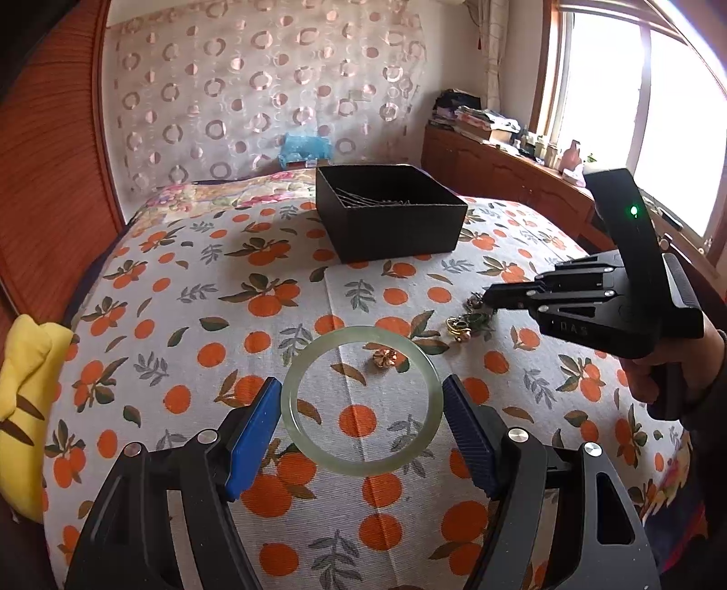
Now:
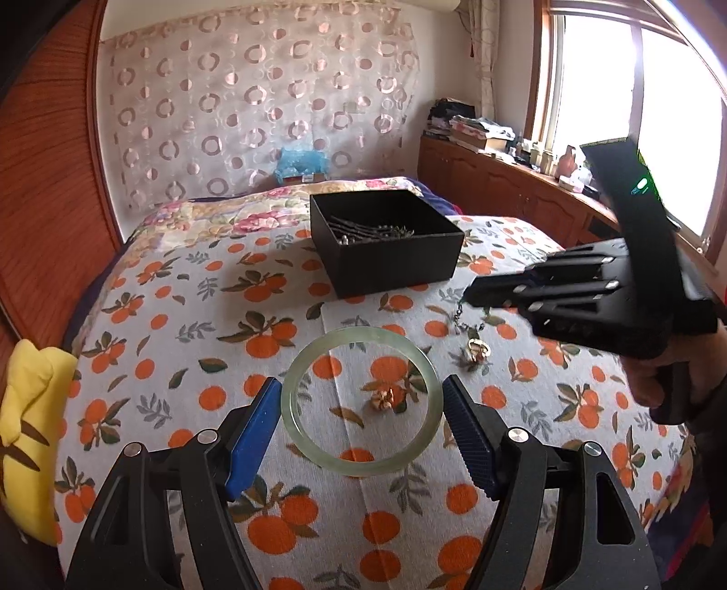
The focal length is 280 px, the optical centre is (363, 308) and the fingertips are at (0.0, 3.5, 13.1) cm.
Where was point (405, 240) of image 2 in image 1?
[410, 207]
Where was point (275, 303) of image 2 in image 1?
[278, 267]
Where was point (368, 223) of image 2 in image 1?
[373, 197]
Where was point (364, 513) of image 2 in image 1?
[364, 475]
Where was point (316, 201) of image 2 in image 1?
[322, 173]
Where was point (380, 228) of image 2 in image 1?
[385, 202]
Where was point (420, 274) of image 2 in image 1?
[423, 245]
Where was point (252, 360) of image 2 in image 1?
[254, 318]
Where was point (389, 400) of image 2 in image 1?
[392, 358]
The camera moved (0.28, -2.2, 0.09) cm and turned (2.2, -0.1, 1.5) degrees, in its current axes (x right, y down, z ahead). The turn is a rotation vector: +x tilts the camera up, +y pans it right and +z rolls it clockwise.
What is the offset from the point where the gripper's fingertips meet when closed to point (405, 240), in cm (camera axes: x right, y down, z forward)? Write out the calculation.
Match in image 1: (410, 207)
Lens distortion: too large to triangulate
Depth by eye: about 23.3 cm
Right of the camera: about 3.6 cm
Down from the camera: about -5.8 cm
Offset = (right, down, depth) - fingertips = (3.6, -5.8, 23.3) - (0.0, 3.5, 13.1) = (3.6, -9.3, 10.2) cm
Is that point where the fingertips would close? no
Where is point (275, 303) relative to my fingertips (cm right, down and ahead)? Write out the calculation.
Match in image 1: (278, 267)
Lens distortion: too large to triangulate
Depth by eye: about 24.6 cm
Right of the camera: about -8.0 cm
Down from the camera: about -0.5 cm
Offset = (right, down, depth) - fingertips = (-8.0, -0.5, 24.6) - (0.0, 3.5, 13.1) = (-8.0, -4.0, 11.5) cm
Is that point where the fingertips would close? no
